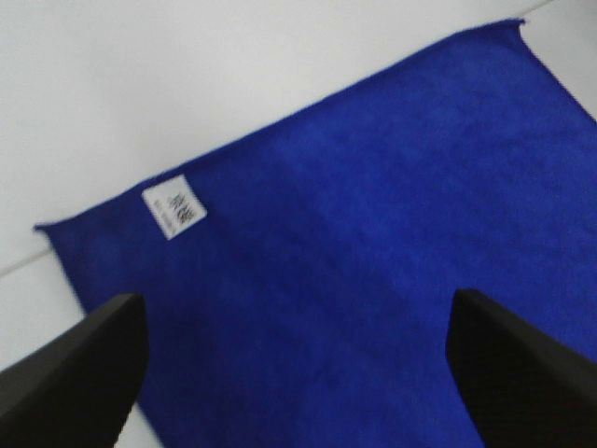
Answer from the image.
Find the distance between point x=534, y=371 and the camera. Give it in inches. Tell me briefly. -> The depth is 3.3 in.
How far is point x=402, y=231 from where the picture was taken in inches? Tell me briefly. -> I'd say 10.9 in.
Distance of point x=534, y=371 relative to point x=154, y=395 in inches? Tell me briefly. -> The distance is about 7.9 in.
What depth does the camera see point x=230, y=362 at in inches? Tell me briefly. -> The depth is 9.6 in.
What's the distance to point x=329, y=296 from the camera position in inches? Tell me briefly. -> Looks like 10.2 in.
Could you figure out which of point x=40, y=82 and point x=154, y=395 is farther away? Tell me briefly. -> Point x=40, y=82 is further.
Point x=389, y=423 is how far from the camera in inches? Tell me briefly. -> Somewhere near 9.5 in.
